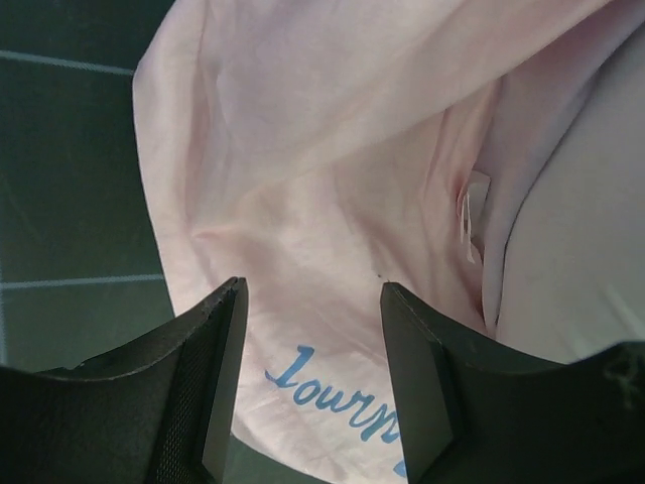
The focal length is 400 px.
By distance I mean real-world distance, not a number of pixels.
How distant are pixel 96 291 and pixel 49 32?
0.13m

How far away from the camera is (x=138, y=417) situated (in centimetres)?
6.0

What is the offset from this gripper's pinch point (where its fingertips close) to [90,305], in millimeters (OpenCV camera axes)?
(-121, 14, 60)

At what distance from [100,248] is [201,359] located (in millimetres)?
148

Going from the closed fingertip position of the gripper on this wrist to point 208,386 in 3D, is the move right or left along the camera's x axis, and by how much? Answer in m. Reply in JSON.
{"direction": "left", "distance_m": 0.025}

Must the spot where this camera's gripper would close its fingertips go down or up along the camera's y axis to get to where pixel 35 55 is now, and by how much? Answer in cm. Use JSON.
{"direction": "up", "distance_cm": 10.7}

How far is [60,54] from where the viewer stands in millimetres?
188

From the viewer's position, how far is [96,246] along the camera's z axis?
20.6 cm

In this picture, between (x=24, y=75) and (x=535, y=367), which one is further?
(x=24, y=75)

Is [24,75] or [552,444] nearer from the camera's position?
[552,444]

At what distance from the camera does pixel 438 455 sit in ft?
0.27

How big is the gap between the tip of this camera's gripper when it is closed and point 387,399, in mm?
116

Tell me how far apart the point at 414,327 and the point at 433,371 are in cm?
1.7

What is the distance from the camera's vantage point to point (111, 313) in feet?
0.70

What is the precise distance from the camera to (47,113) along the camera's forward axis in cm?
18.9

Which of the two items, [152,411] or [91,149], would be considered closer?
[152,411]

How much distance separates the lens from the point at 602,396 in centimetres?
4.0

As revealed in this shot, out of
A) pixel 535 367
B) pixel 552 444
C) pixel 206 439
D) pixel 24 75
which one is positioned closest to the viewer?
pixel 552 444

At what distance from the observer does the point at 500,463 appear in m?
0.06

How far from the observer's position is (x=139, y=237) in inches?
8.46

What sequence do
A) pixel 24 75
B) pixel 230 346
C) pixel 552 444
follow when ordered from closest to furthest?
pixel 552 444, pixel 230 346, pixel 24 75

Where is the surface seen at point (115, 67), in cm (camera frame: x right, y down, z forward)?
(-10.6, -9.0, 19.9)

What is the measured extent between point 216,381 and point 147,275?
13.7 cm

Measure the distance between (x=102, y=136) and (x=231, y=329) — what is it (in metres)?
0.14

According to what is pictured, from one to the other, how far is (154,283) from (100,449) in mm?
179

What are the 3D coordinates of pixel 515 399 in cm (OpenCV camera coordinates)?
(2.5, 2.0, 5.1)

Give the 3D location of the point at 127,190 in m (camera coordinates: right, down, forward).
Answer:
(-0.104, -0.029, 0.209)
